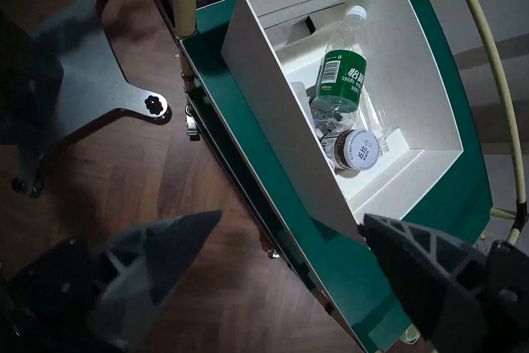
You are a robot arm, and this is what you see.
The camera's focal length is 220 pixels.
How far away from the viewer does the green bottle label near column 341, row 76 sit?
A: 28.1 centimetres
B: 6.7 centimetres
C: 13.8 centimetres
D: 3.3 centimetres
A: 28.1 centimetres
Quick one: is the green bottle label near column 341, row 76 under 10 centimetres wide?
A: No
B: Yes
B: Yes
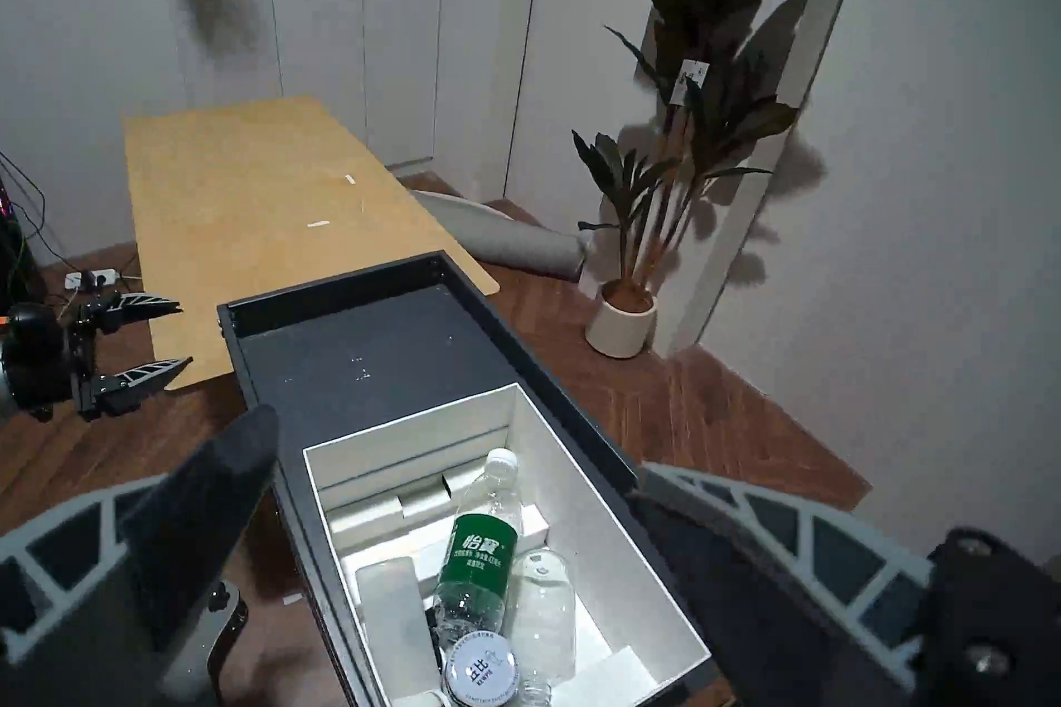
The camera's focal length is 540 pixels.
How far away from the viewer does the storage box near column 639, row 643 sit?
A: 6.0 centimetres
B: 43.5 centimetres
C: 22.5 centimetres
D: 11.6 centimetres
B: 43.5 centimetres
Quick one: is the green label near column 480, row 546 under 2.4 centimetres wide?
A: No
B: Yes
A: No
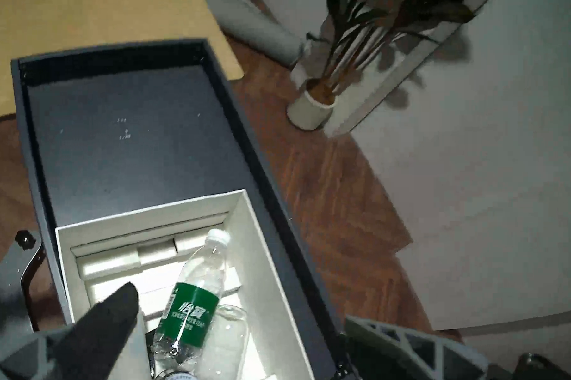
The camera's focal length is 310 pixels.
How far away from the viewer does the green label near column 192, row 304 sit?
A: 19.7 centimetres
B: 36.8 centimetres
B: 36.8 centimetres
